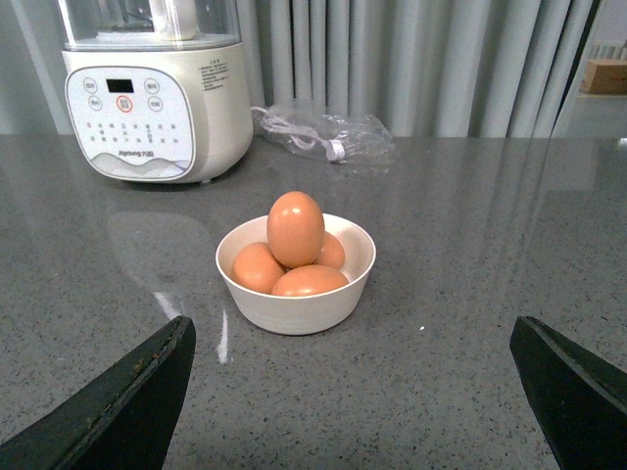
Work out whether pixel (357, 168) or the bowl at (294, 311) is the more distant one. I think pixel (357, 168).
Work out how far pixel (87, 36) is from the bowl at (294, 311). It comes to 43 centimetres.
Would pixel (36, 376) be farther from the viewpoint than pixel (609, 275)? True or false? False.
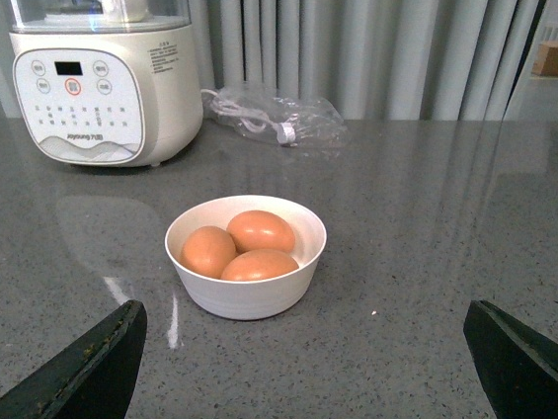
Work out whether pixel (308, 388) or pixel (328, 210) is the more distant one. I think pixel (328, 210).
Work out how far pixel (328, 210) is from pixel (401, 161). It comes to 19 centimetres.
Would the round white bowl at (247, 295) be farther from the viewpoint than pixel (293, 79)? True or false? False.
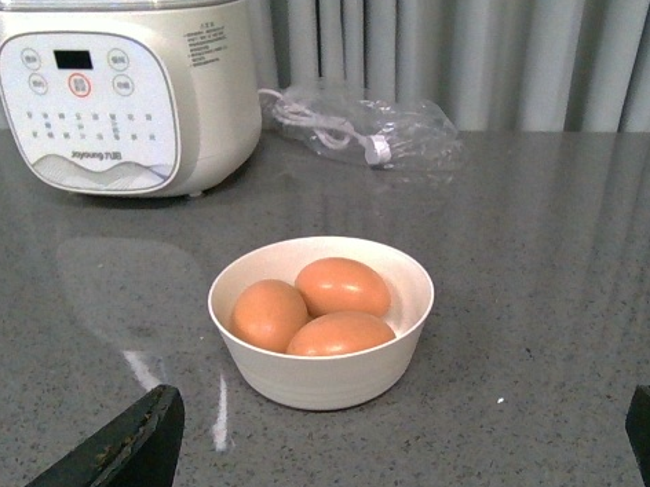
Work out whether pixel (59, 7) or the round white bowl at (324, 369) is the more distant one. I think pixel (59, 7).
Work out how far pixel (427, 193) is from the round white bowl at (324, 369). It comes to 32 centimetres.
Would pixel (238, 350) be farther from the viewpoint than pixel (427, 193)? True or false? False.
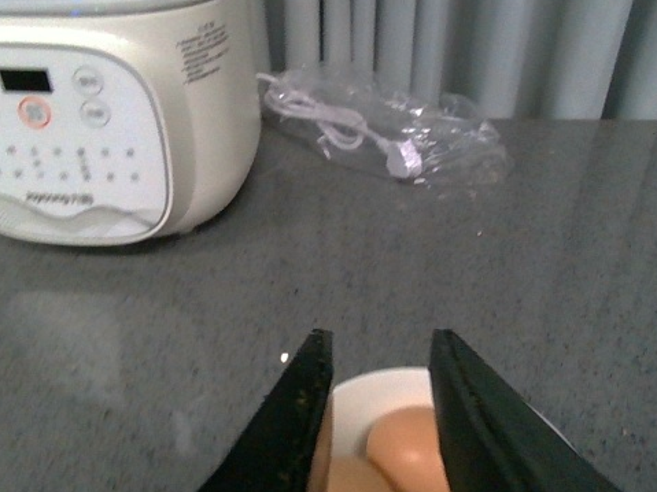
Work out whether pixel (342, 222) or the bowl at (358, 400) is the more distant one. I think pixel (342, 222).
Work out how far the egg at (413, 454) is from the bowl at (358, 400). It comes to 3 centimetres.
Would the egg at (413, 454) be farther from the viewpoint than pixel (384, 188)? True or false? False.
